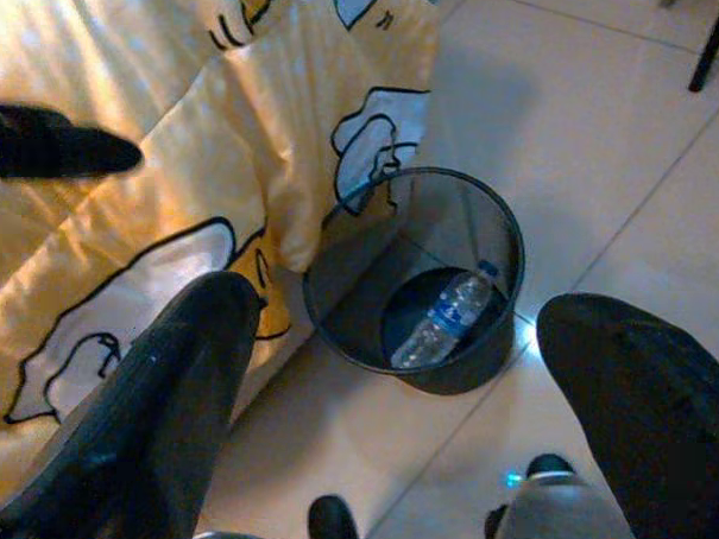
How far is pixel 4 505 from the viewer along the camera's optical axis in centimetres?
5.5

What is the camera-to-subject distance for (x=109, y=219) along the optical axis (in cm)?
37.5

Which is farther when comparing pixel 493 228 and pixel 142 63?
pixel 493 228

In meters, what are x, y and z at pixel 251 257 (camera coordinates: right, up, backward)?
(-0.096, 0.011, -0.426)

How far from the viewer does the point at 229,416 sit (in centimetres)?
8.8

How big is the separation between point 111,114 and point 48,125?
4.0 centimetres

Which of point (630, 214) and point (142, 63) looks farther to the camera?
point (630, 214)

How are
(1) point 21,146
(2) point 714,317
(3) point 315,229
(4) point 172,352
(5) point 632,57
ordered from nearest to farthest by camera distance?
(4) point 172,352 → (1) point 21,146 → (3) point 315,229 → (2) point 714,317 → (5) point 632,57

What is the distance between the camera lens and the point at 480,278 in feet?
2.325

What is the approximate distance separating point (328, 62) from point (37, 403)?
1.321ft

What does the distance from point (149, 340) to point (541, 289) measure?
719mm

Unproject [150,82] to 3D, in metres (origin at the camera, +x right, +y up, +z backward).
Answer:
(-0.152, 0.136, -0.348)

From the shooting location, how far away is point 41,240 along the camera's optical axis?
35.5 cm

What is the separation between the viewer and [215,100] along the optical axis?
0.382 m

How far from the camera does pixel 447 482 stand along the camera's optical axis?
659 millimetres

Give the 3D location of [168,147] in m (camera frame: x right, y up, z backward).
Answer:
(-0.146, 0.093, -0.365)

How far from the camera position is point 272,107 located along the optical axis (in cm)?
42.1

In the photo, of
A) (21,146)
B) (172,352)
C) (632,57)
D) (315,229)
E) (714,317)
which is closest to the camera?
(172,352)

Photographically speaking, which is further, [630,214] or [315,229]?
[630,214]

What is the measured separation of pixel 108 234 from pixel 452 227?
0.453m

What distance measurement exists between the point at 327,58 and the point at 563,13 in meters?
0.676

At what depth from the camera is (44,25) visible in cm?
31.8

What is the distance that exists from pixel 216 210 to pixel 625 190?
0.640m
